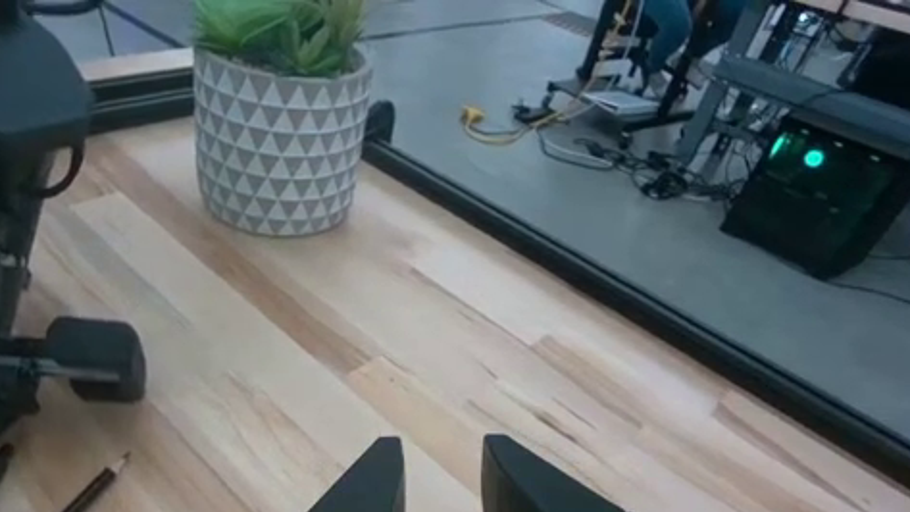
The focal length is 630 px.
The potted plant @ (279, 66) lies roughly 40 centimeters from the fingertips.
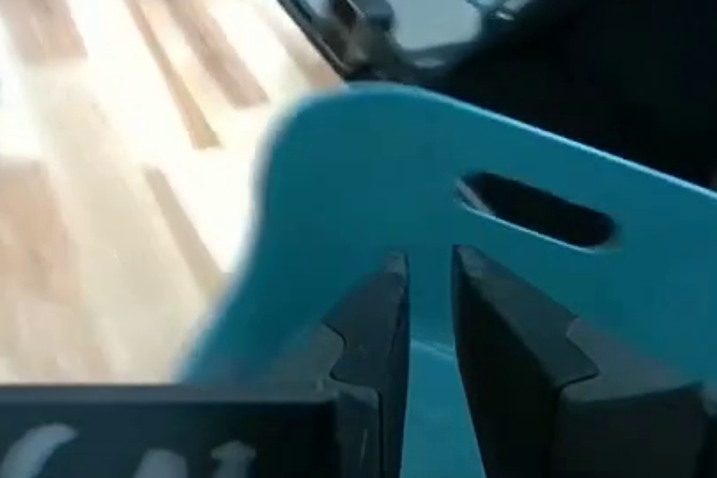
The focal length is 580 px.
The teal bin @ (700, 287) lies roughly 14 centimeters from the fingertips.
